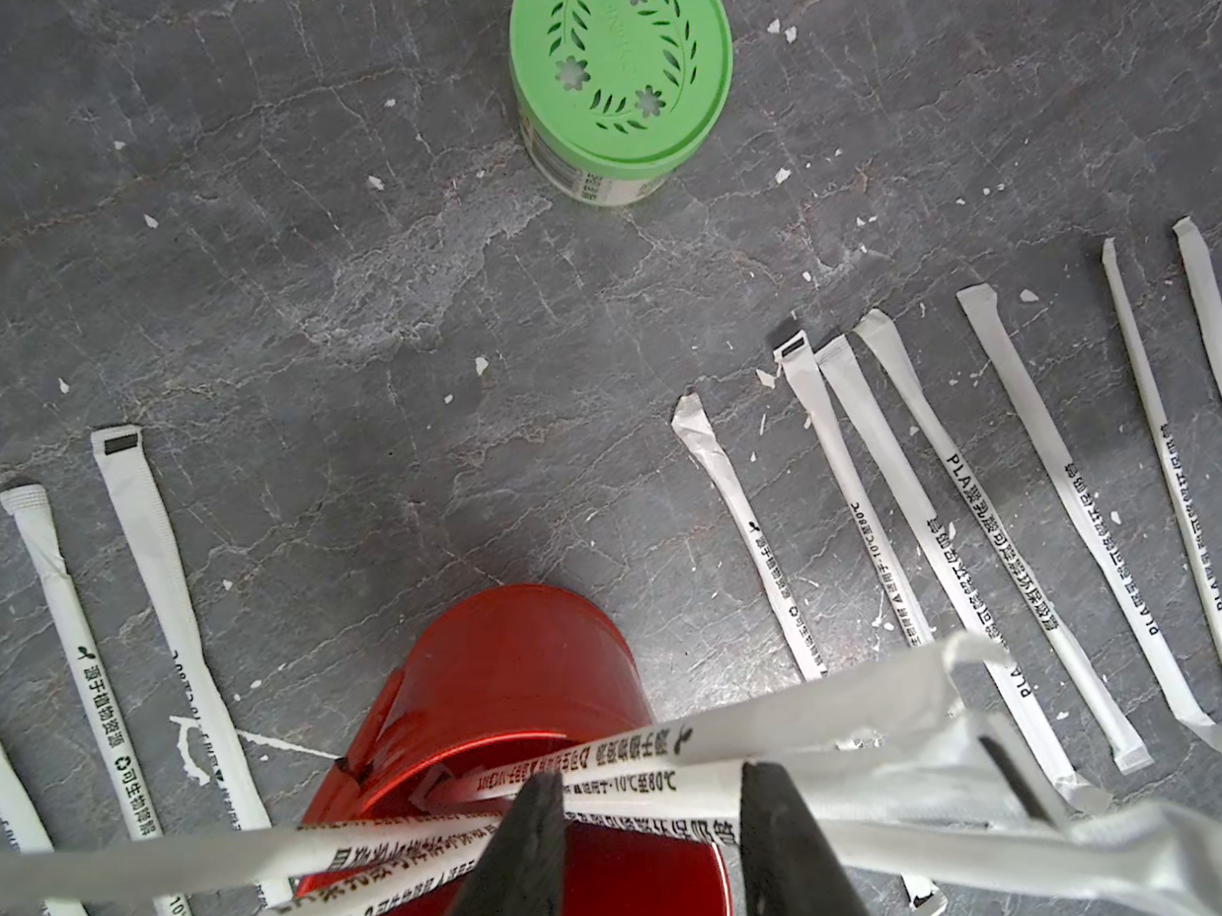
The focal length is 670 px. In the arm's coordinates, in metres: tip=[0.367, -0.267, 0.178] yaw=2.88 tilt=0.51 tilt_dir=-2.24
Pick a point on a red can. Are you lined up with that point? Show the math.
Red can: pixel (529, 663)
Where the gripper would land: (565, 585)
Offset right in the image ≈ -0.015 m
Offset up in the image ≈ -0.005 m
Image right, in the arm's axes = (cos(yaw), sin(yaw)) = (cos(2.88), sin(2.88)) = (-0.966, 0.259)
Image up, in the arm's axes = (-sin(yaw), cos(yaw)) = (-0.259, -0.966)
Move = offset right × image right + offset up × image up = -0.015 × (-0.966, 0.259) + (-0.005) × (-0.259, -0.966) = (0.016, 0.001) m
New position = tip + move = (0.367, -0.267) + (0.016, 0.001) = (0.383, -0.266) m
Length of the move = √(0.016² + 0.001²) = 0.016 m
Lined up (within 0.02 m)? 0.016 < 0.02, so yes
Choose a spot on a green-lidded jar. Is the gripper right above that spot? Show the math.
Green-lidded jar: pixel (621, 66)
Where the gripper would land: (565, 585)
Offset right in the image ≈ 0.014 m
Offset up in the image ≈ 0.156 m
Image right, in the arm's axes = (cos(yaw), sin(yaw)) = (cos(2.88), sin(2.88)) = (-0.966, 0.259)
Image up, in the arm's axes = (-sin(yaw), cos(yaw)) = (-0.259, -0.966)
Move = offset right × image right + offset up × image up = 0.014 × (-0.966, 0.259) + 0.156 × (-0.259, -0.966) = (-0.054, -0.147) m
New position = tip + move = (0.367, -0.267) + (-0.054, -0.147) = (0.313, -0.414) m
Length of the move = √((-0.054)² + (-0.147)²) = 0.157 m
Lined up (within 0.02 m)? 0.157 ≥ 0.02, so no
